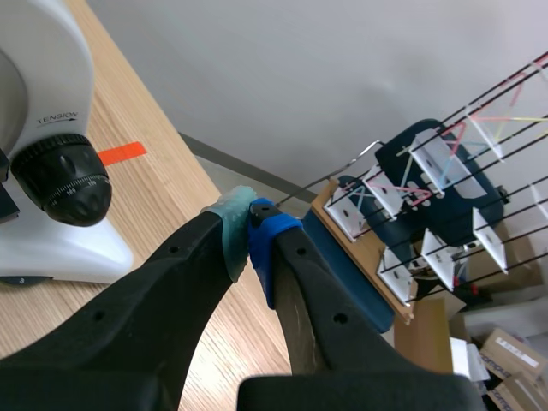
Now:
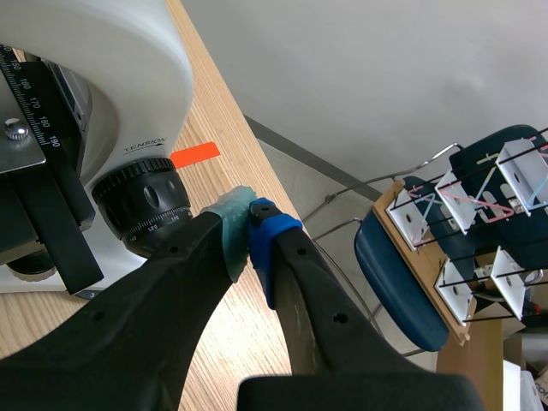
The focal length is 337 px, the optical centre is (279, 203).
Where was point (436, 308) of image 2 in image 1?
[380, 293]
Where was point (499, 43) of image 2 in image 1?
[399, 49]
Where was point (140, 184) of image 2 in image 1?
[57, 154]
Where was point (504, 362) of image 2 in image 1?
[451, 339]
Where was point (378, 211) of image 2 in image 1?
[317, 209]
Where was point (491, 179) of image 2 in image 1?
[411, 168]
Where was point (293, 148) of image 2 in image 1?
[233, 162]
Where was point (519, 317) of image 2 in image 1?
[450, 288]
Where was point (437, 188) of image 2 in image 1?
[365, 181]
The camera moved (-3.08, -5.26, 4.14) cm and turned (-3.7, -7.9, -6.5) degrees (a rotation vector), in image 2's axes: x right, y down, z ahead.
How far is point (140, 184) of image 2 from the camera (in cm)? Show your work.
Match in image 1: (57, 154)
Lens distortion: small
With the camera's turn undone = (57, 154) rotated by (3.7, 7.9, 6.5) degrees = (123, 115)
Parallax in y = 115 − 184 = -69 px
Pixels from centre = 115 − 203 = -88 px
Depth = (focal length × move down − pixels from centre × move ahead) ÷ parallax = (337 × (-5.26) − (-88) × 4.14) ÷ (-69) = (-1772.62 − (-364.32)) ÷ (-69) = -1408.3 ÷ (-69) = 20.4 cm
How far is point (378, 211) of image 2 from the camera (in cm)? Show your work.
Match in image 1: (317, 209)
Lens distortion: small
With the camera's turn undone = (317, 209) rotated by (3.7, 7.9, 6.5) degrees = (365, 194)
Parallax in y = 194 − 211 = -17 px
Pixels from centre = 194 − 203 = -9 px
Depth = (focal length × move down − pixels from centre × move ahead) ÷ parallax = (337 × (-5.26) − (-9) × 4.14) ÷ (-17) = (-1772.62 − (-37.26)) ÷ (-17) = -1735.36 ÷ (-17) = 102.1 cm
